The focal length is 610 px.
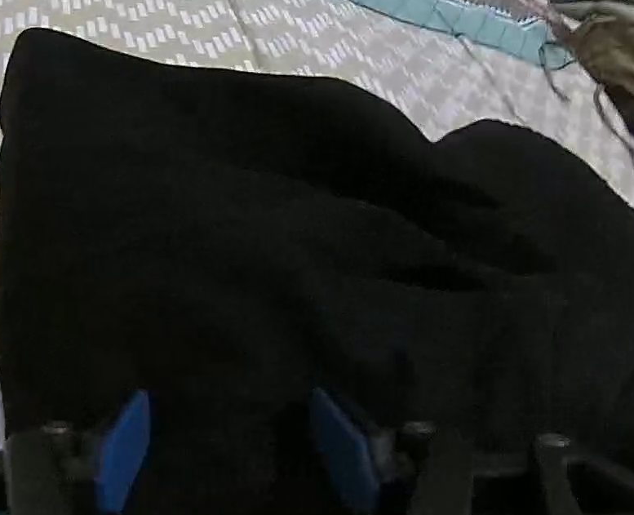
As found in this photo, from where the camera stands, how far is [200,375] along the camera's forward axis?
0.15 meters

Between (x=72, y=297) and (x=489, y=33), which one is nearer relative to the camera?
(x=72, y=297)

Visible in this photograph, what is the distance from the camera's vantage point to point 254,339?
15.9 cm

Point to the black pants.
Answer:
(307,254)

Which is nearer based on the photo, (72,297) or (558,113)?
(72,297)

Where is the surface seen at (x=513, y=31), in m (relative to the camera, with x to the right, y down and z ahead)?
(0.221, -0.246, 0.616)

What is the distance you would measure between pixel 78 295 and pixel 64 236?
0.063ft

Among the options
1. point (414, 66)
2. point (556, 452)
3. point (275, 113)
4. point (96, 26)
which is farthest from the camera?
point (414, 66)

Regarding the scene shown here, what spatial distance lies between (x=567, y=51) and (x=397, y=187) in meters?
0.55

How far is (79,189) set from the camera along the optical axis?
0.17m

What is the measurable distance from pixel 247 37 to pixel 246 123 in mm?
163

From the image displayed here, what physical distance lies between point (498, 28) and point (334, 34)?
28.3cm

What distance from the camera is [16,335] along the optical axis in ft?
0.50

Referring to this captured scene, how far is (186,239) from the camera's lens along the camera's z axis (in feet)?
0.56

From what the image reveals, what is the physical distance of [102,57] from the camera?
20.1 centimetres

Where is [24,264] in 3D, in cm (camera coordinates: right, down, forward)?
(-8.3, 0.2, 16.0)

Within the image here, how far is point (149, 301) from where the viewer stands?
6.32 inches

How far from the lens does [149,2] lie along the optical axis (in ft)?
1.09
